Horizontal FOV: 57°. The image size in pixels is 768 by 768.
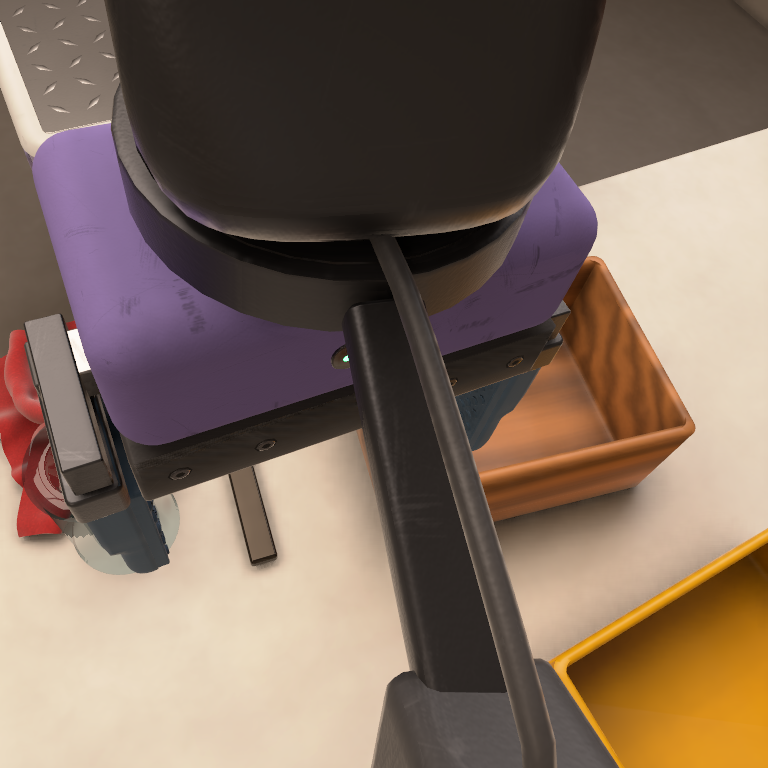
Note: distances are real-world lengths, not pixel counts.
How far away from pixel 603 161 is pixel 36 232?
5.117 feet

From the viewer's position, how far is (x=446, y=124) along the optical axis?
89 millimetres

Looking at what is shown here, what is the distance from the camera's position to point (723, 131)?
86.91 inches

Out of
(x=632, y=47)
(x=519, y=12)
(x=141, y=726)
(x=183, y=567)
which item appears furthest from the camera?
(x=632, y=47)

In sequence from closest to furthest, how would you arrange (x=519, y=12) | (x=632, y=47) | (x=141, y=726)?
(x=519, y=12)
(x=141, y=726)
(x=632, y=47)

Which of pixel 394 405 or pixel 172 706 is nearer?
pixel 394 405

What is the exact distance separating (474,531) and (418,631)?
2.1 centimetres

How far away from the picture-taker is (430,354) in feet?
0.27

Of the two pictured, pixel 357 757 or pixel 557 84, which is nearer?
pixel 557 84

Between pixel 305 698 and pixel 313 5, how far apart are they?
0.57m

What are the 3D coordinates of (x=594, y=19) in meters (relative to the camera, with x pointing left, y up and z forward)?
(-0.026, 0.046, 0.088)

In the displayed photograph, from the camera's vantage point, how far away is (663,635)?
611 mm

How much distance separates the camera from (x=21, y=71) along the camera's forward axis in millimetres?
591

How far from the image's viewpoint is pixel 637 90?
2.27 metres

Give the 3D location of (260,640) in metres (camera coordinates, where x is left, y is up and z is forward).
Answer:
(0.102, -0.212, 0.579)

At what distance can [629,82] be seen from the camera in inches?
89.93

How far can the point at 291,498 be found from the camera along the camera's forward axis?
64.5 centimetres

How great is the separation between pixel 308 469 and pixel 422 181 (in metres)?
0.58

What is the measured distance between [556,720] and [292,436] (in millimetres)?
80

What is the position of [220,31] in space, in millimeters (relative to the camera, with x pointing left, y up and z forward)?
(18, 38, 77)

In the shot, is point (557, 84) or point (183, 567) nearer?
point (557, 84)

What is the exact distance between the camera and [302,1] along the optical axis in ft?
0.25

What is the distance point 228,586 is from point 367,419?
0.55 meters
